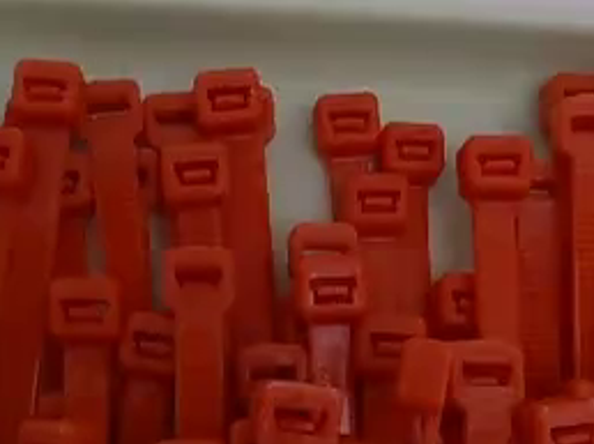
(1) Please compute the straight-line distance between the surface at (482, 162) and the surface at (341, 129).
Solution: Somewhere around 2.1 centimeters.
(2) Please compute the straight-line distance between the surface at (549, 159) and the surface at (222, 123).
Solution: Somewhere around 4.6 centimeters.
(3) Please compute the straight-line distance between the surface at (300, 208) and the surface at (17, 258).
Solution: Somewhere around 4.1 centimeters.
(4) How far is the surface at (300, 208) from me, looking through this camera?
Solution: It's roughly 13.2 centimeters from the lens.
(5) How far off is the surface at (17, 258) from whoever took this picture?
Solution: Roughly 11.8 centimeters from the viewpoint.
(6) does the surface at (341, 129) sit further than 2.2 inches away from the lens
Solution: Yes
